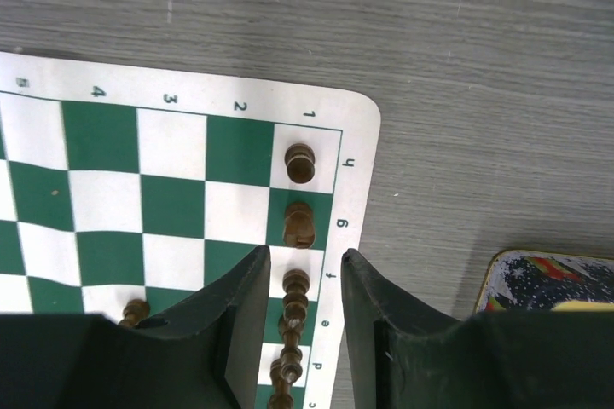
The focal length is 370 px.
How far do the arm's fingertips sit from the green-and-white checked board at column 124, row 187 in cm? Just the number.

12.4

